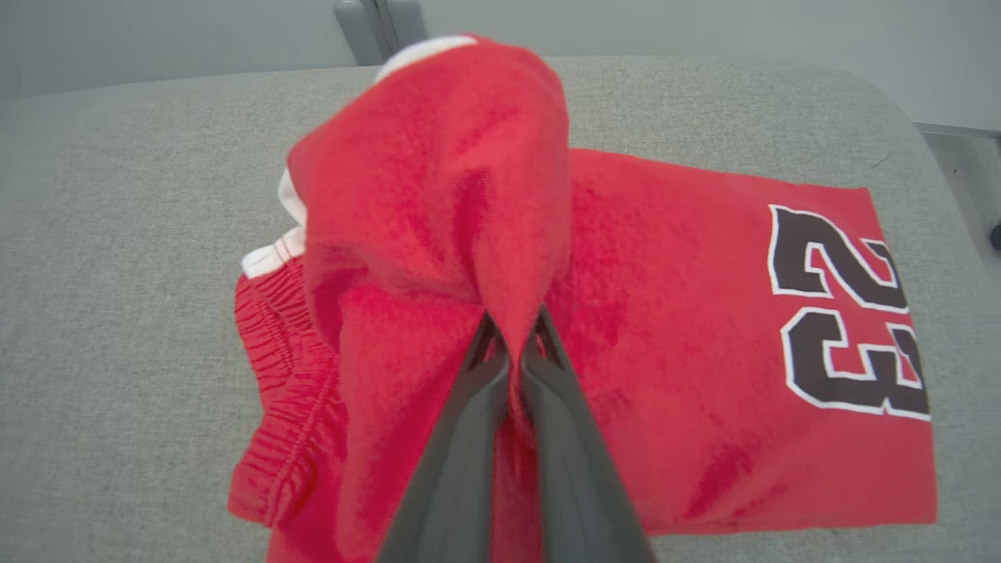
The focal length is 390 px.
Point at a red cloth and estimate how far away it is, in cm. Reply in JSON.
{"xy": [665, 345], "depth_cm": 16.6}
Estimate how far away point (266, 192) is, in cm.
21.8
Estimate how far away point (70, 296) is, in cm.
19.6
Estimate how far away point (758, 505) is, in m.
0.149
